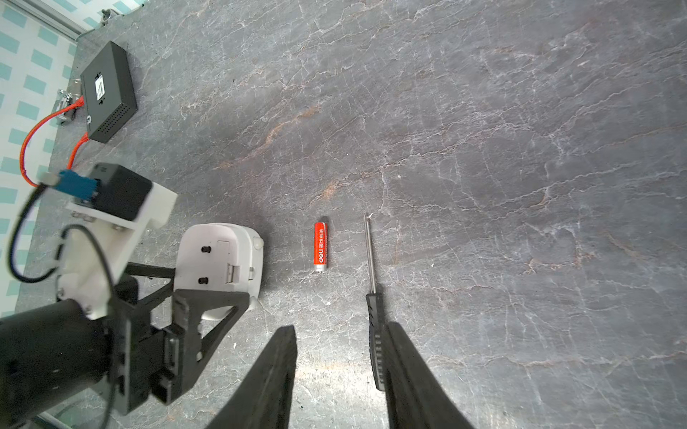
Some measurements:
Q1. The screwdriver: how far in front of the fingers, along the direction the hand points?
A1. 0.094 metres

Q2. Should you shift left or right to be lined up with the screwdriver?
A2. right

Q3. In which lateral direction, left or right, does the red battery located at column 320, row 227 sit relative to the gripper?
A3. left

Q4. Let me know the depth of the red battery.
A4. 0.255 metres

